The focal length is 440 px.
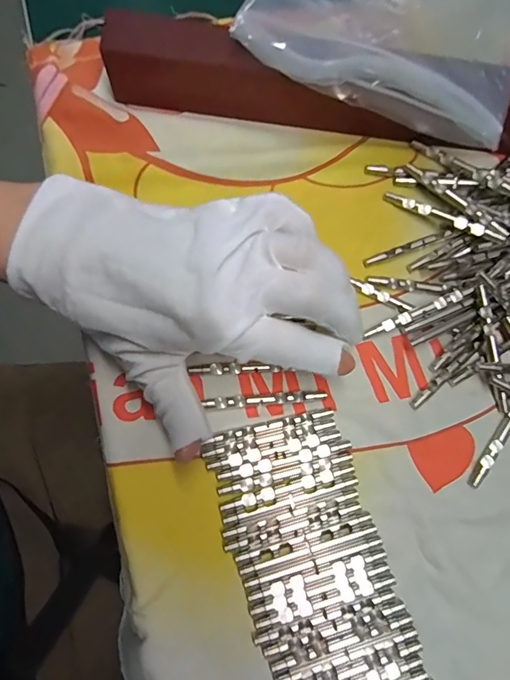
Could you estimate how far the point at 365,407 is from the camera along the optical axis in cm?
22.8

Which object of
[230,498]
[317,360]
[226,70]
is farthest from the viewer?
[226,70]

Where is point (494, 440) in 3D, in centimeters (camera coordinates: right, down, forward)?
(12.4, 5.2, 22.6)

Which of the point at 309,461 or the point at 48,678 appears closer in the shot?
the point at 309,461

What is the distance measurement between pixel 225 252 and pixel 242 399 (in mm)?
79

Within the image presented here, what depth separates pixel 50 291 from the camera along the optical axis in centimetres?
18.8

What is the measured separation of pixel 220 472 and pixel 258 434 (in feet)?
0.086

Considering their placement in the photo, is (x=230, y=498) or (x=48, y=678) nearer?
(x=230, y=498)

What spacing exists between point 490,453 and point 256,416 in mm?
122

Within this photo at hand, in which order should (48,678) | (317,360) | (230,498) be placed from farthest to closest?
(48,678), (230,498), (317,360)

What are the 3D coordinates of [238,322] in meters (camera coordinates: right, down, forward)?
(-0.007, -0.007, 0.180)

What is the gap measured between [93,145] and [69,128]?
2.0 cm

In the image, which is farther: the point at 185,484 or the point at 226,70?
the point at 226,70

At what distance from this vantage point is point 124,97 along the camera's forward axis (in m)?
0.257

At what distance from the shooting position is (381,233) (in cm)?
25.2

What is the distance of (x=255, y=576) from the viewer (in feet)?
0.669

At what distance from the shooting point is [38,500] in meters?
0.386

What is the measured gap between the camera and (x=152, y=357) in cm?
19.4

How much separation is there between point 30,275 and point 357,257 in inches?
6.61

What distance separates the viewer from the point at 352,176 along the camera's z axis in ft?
0.850

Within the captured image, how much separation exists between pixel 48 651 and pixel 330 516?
28.4cm

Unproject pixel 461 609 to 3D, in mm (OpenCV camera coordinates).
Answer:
(99, 129, 208)

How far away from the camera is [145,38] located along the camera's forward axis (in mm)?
225
